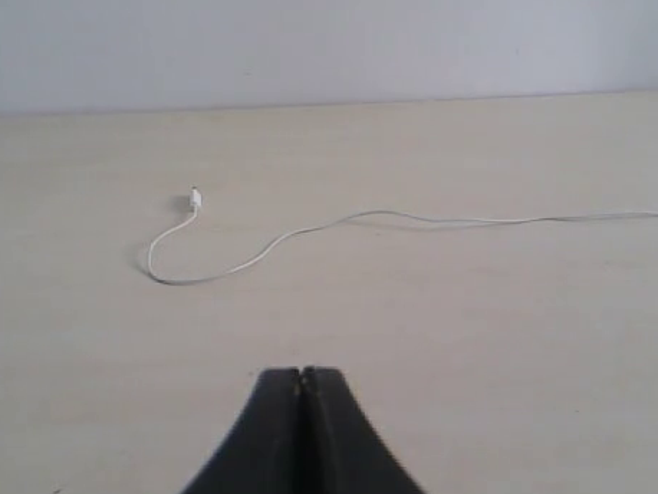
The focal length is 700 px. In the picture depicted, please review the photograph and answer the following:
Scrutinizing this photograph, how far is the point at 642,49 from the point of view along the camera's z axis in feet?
2.221

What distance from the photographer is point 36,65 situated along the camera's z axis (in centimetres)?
64.1

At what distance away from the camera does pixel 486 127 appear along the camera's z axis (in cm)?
63.7

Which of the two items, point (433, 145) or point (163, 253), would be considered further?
point (433, 145)

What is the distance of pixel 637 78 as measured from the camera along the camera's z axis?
0.694 metres

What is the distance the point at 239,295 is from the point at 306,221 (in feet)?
0.307

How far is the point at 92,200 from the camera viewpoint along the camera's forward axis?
0.542 meters

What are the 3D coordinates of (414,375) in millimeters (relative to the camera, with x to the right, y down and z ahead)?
(46, 69, 385)

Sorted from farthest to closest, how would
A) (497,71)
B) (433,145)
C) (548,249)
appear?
(497,71) → (433,145) → (548,249)

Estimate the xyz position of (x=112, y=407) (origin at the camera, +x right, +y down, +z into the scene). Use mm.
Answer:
(-113, 84, 369)

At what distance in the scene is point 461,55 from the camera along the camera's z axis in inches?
26.21

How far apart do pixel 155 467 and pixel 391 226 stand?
242 millimetres

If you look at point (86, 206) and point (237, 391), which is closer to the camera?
point (237, 391)

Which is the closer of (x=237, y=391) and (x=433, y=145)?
(x=237, y=391)

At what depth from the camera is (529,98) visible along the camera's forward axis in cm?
68.6

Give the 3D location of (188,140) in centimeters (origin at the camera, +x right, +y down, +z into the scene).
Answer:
(-12.6, -9.6, 62.7)

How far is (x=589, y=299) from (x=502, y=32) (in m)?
0.317

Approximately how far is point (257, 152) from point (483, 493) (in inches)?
14.24

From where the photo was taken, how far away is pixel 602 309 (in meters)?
0.429

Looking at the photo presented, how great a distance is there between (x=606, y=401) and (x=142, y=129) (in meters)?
0.457

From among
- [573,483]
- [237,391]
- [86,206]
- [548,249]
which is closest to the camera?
[573,483]

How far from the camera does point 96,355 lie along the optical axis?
400 mm

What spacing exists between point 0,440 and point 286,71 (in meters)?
0.424
